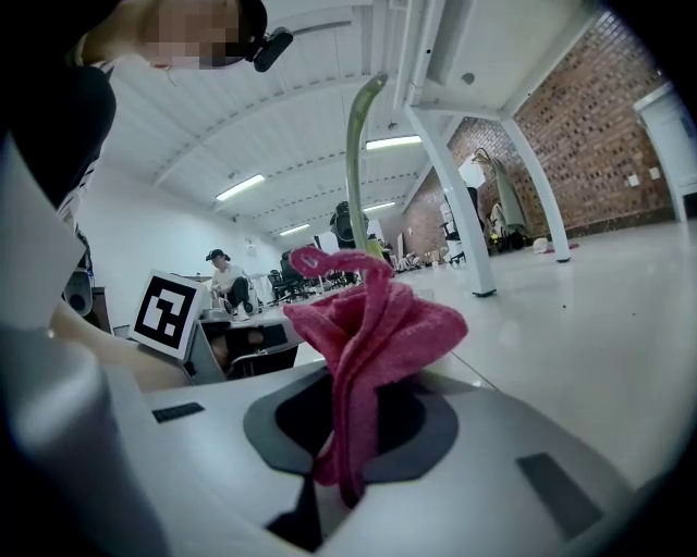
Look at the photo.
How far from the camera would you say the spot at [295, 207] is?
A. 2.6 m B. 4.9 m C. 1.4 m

B.

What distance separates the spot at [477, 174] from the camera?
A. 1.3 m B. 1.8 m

B.

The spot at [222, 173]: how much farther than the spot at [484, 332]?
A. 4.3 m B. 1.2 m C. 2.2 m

C.

